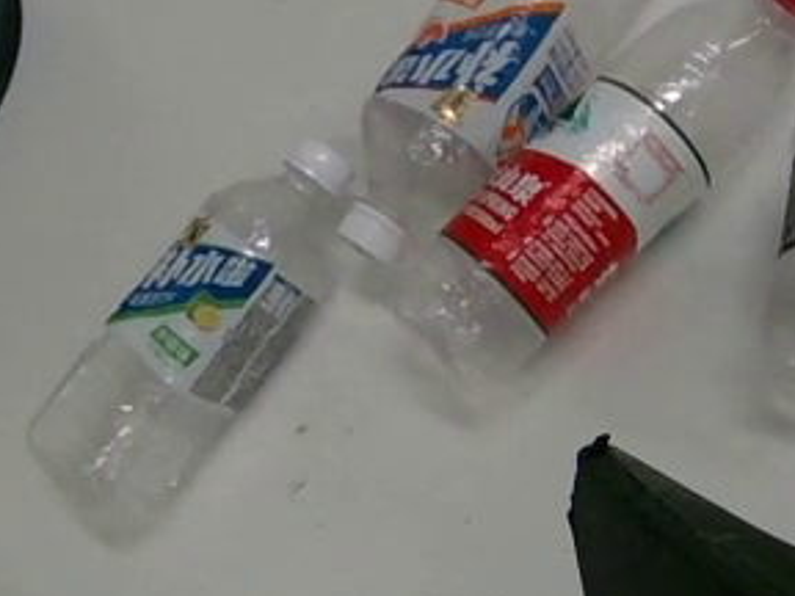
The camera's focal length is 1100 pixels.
Compared with the red label, the bottle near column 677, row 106 sits to the right in the photo.
The vertical direction in the picture that takes the red label to the bottle is up.
